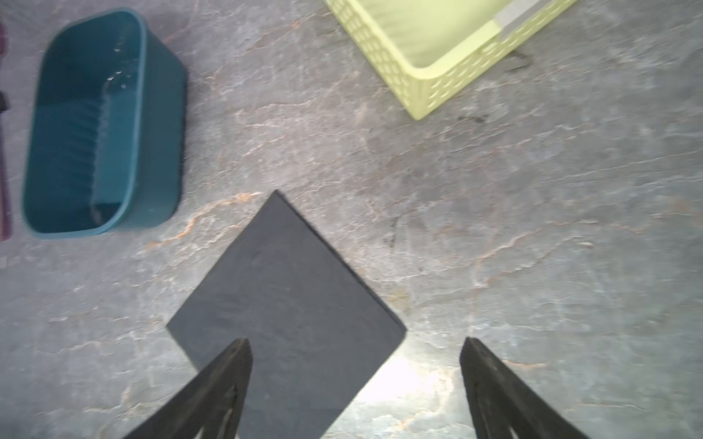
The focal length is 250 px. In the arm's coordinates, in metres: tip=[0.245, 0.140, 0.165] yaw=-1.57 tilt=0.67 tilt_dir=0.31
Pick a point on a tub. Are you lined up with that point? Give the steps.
Tub: pixel (159, 132)
Spot straight below the gripper: (389, 292)
Offset right in the picture ≈ -0.239 m
Offset up in the picture ≈ 0.157 m
Picture right, in the arm's axes = (cos(yaw), sin(yaw)) = (cos(-1.57), sin(-1.57)) = (0.001, -1.000)
Picture up, in the arm's axes = (-sin(yaw), cos(yaw)) = (1.000, 0.001)
Move = offset right * picture right + offset up * picture up = -0.239 * (0.001, -1.000) + 0.157 * (1.000, 0.001) = (0.157, 0.239) m
Goal = tip + move = (0.245, 0.140) + (0.157, 0.239) = (0.402, 0.379) m
Length of the move = sqrt(0.157^2 + 0.239^2) = 0.286 m
Lined up (within 0.02 m)? 0.286 >= 0.02, so no
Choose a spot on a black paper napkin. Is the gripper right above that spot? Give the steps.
Black paper napkin: pixel (285, 300)
Spot straight below the gripper: (389, 292)
Offset right in the picture ≈ -0.110 m
Offset up in the picture ≈ -0.010 m
Picture right, in the arm's axes = (cos(yaw), sin(yaw)) = (cos(-1.57), sin(-1.57)) = (0.001, -1.000)
Picture up, in the arm's axes = (-sin(yaw), cos(yaw)) = (1.000, 0.001)
Move = offset right * picture right + offset up * picture up = -0.110 * (0.001, -1.000) + (-0.010) * (1.000, 0.001) = (-0.010, 0.110) m
Goal = tip + move = (0.245, 0.140) + (-0.010, 0.110) = (0.235, 0.250) m
Length of the move = sqrt((-0.010)^2 + 0.110^2) = 0.110 m
Lined up (within 0.02 m)? 0.110 >= 0.02, so no
